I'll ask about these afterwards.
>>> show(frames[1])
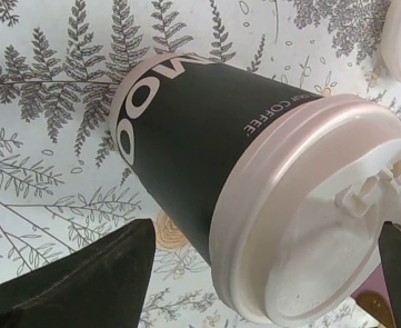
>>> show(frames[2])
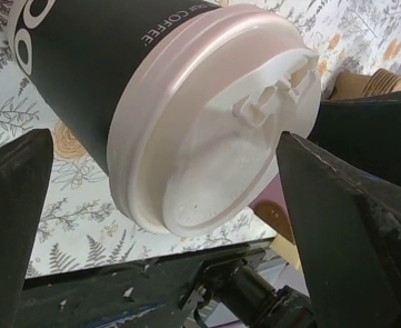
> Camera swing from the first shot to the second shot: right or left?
right
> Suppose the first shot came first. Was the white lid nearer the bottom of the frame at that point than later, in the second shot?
yes
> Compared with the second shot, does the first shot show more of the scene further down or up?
up
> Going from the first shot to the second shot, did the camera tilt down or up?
down
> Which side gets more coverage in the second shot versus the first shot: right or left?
right
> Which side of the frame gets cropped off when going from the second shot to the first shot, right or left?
right
